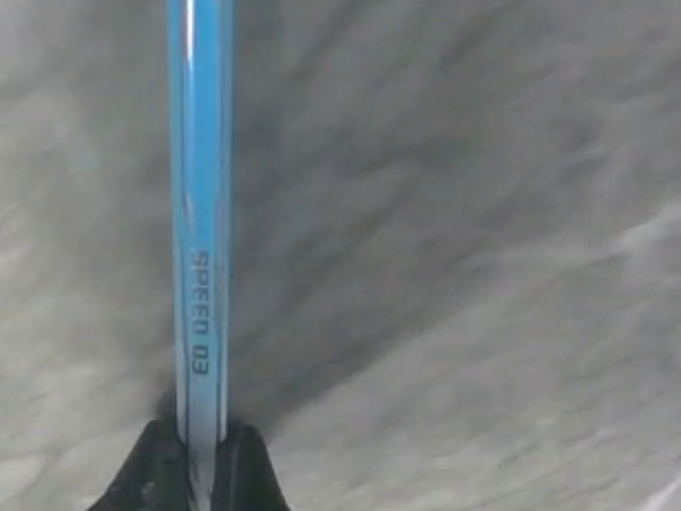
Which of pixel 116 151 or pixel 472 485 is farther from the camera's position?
pixel 472 485

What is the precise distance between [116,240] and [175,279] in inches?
0.40

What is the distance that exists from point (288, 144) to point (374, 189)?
1.3 centimetres

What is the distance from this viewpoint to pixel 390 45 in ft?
0.382

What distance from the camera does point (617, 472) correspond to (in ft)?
0.543

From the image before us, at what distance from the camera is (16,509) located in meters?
0.153

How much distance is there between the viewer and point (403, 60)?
118mm

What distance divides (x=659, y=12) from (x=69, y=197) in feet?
0.247

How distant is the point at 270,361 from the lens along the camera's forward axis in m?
0.142

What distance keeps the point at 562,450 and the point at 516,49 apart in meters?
0.072

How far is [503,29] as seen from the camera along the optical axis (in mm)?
117

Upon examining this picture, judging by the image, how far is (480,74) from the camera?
0.120 metres

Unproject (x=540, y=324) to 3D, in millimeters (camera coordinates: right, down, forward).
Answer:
(29, 10, 144)

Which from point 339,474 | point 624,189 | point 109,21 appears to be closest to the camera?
point 109,21

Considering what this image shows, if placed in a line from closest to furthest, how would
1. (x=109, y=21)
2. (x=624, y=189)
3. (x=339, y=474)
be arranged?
(x=109, y=21) → (x=624, y=189) → (x=339, y=474)

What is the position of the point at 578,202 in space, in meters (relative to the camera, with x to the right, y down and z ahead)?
(0.031, -0.007, 0.133)

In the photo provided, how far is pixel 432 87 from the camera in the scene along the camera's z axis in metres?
0.120

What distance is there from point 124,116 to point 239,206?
1.9 centimetres

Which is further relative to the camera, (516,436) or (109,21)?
(516,436)

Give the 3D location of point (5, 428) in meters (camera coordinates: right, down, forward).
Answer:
(-0.052, 0.027, 0.143)

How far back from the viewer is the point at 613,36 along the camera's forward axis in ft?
0.394

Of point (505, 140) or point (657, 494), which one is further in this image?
point (657, 494)
